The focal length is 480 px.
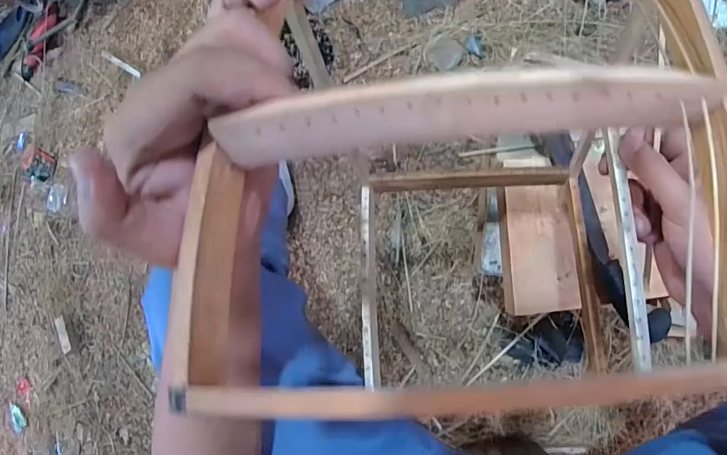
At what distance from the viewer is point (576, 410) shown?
2.403 feet

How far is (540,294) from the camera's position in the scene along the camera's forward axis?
55.6 cm

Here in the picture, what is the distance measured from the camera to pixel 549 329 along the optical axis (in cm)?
71.8

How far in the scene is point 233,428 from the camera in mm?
310

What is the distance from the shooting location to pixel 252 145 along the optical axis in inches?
7.27

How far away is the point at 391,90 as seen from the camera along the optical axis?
6.45 inches

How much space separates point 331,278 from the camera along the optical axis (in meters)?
0.839

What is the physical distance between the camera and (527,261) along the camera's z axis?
554 millimetres

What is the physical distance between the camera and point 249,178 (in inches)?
8.54
